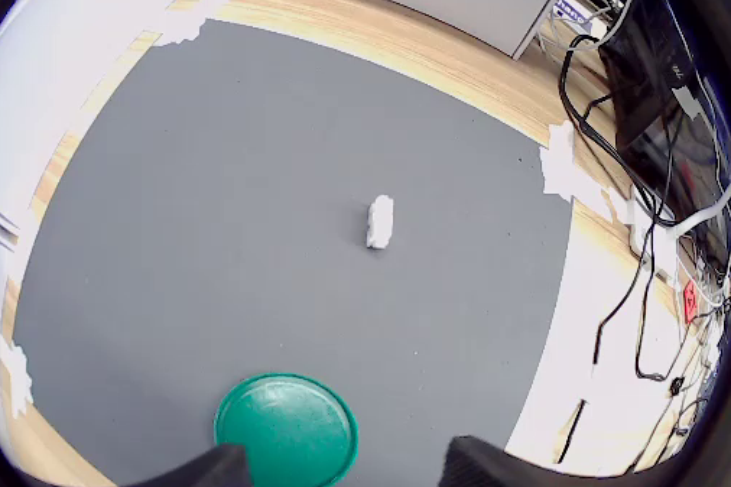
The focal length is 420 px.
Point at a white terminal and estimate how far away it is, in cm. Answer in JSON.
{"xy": [380, 223], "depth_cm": 24.1}
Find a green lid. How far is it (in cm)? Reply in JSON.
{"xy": [286, 431], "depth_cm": 21.1}
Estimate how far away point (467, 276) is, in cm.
25.4
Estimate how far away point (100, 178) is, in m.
0.249
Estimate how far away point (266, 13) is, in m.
0.310
